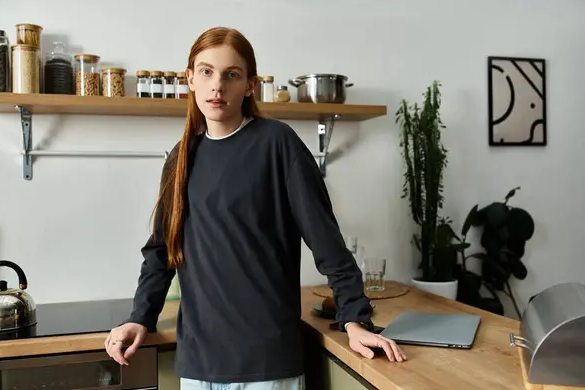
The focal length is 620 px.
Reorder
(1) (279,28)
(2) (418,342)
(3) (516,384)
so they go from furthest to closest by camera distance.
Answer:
1. (1) (279,28)
2. (2) (418,342)
3. (3) (516,384)

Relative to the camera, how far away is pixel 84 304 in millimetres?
2053

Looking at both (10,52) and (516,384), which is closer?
(516,384)

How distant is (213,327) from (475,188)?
154 cm

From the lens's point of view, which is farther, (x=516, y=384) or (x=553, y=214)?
(x=553, y=214)

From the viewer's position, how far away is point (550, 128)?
8.68 feet

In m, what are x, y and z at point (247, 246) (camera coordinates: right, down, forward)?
(-0.10, 0.11, 1.37)

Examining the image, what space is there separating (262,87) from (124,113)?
486mm

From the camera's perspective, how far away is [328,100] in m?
2.15

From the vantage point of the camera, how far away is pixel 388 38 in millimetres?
2444

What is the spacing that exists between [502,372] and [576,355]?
17 centimetres

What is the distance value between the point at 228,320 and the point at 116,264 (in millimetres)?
946

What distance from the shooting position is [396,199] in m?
2.46

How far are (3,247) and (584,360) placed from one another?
1787mm

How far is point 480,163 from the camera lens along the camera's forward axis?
2.56m

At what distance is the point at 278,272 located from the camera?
4.54 ft

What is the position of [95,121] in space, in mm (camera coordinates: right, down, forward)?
(-685, -256, 2150)

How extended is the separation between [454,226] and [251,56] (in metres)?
1.43

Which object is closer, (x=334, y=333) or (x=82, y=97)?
(x=334, y=333)

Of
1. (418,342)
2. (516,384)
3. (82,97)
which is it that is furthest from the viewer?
(82,97)

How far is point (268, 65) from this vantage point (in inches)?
91.0

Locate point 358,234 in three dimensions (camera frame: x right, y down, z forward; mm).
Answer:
(258, 155, 2423)

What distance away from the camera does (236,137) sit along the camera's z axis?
1.42 metres
